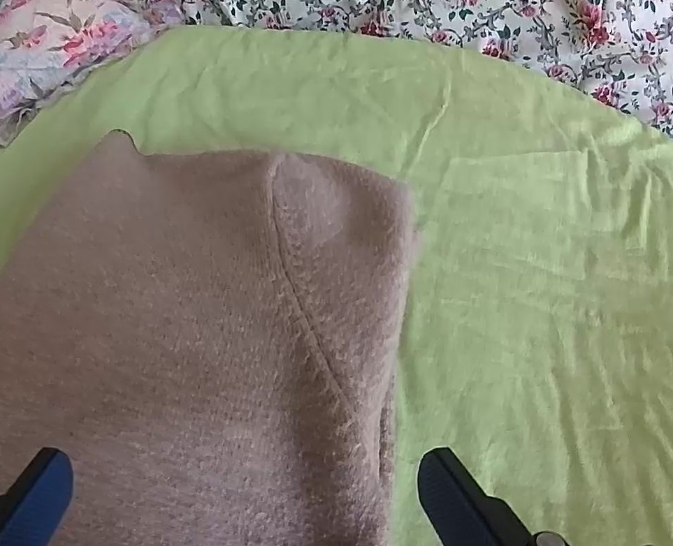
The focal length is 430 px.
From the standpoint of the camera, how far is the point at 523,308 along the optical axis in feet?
0.841

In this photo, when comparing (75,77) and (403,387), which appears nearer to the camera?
(403,387)

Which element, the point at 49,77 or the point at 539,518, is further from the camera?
the point at 49,77

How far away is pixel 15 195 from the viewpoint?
13.06 inches

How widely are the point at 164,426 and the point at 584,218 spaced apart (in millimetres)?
336

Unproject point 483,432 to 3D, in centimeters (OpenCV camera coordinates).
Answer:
(7.9, 7.8, 20.3)

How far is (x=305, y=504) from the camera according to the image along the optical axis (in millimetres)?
138

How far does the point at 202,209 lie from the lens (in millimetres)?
234

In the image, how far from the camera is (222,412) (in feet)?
0.490

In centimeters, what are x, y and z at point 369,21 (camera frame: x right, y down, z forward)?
(5.6, -31.0, 46.6)

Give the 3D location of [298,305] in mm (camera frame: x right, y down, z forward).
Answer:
(-16, 13, 178)

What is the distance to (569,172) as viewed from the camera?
336 millimetres

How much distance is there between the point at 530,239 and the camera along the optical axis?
29.4cm

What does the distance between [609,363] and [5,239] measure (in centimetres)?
47.1

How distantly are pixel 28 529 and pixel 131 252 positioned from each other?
15.4 centimetres

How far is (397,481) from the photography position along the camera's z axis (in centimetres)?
18.6

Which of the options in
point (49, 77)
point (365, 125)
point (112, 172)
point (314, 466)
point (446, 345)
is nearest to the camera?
point (314, 466)

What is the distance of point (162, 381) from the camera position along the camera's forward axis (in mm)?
153

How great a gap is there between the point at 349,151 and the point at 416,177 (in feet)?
0.193

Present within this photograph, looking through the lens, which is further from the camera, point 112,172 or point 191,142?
point 191,142

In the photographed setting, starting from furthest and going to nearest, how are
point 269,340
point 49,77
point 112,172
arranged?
point 49,77, point 112,172, point 269,340

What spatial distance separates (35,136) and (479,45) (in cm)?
52.8

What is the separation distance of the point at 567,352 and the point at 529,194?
13.7 centimetres
